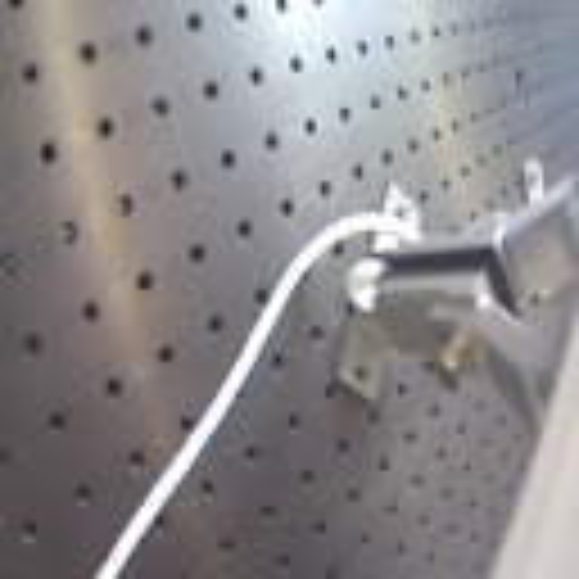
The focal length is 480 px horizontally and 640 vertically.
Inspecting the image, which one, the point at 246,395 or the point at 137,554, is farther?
the point at 246,395

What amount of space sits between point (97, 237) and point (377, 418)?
0.167 meters

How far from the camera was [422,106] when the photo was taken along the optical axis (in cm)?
28.4

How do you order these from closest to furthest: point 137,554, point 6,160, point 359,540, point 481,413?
point 6,160 → point 137,554 → point 359,540 → point 481,413

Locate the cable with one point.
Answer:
(251, 364)

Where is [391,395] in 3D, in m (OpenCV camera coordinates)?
(0.056, 0.044, 0.268)

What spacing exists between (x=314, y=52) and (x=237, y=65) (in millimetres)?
47

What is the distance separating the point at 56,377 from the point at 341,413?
14.3cm

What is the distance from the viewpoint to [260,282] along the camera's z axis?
0.710 feet

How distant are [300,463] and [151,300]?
97 millimetres

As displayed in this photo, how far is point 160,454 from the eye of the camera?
0.189 meters

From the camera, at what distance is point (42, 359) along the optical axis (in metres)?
0.161

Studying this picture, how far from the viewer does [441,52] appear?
0.297 metres

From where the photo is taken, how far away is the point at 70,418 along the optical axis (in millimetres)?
167

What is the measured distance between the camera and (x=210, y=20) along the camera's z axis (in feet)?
0.657

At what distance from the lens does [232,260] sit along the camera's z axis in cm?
20.9

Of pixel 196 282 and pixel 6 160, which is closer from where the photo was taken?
pixel 6 160

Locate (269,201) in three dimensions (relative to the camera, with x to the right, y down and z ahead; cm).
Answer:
(-1.1, -3.2, 21.9)
